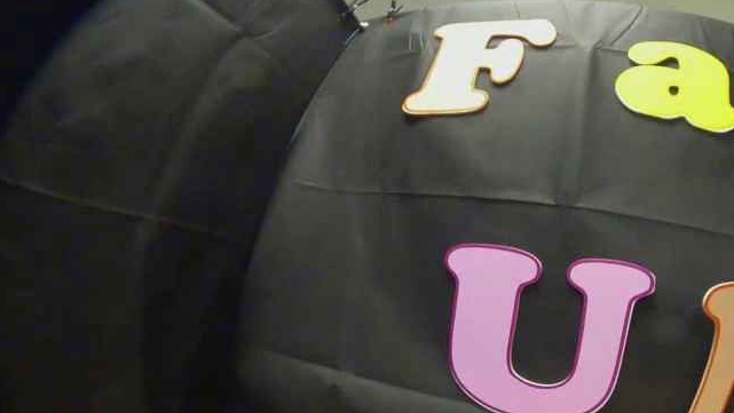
- From the camera, how far is the spot at 320,48? No need to be exact.
- About 79 cm
- Say which is more distant from the camera: the spot at 229,356 or the spot at 672,349.
- The spot at 229,356
- Let me know the depth of the spot at 413,317. No need to be exact.
- About 52 cm
